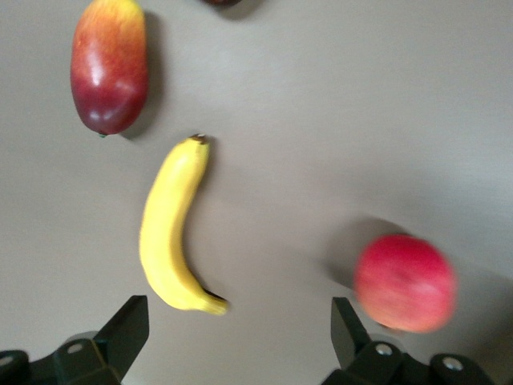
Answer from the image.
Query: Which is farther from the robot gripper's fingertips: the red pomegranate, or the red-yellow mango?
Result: the red-yellow mango
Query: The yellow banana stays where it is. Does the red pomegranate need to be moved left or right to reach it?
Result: left
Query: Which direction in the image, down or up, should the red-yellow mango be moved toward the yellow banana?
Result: down
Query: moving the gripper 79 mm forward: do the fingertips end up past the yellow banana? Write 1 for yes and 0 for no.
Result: 0
